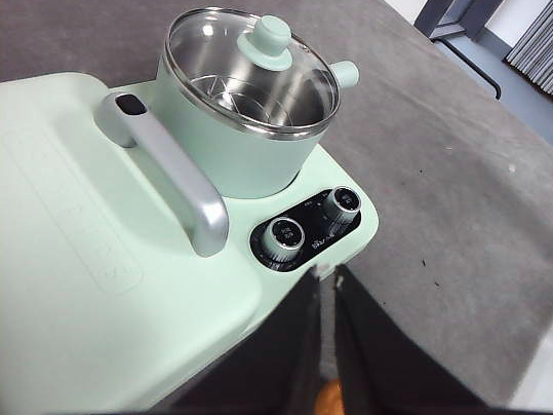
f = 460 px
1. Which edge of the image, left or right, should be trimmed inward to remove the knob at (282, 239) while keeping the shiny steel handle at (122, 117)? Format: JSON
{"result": "right"}
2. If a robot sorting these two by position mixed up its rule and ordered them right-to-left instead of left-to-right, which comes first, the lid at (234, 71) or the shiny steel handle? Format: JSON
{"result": "the lid"}
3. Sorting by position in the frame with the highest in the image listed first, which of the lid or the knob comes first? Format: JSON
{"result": "the lid"}
